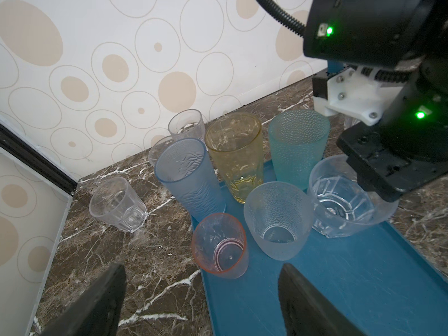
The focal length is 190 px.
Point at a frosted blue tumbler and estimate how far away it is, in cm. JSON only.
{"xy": [184, 167], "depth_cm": 31.2}
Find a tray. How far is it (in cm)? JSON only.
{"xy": [366, 270], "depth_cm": 24.0}
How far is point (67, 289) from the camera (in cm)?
37.3
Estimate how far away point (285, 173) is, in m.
0.30
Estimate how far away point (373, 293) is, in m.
0.23
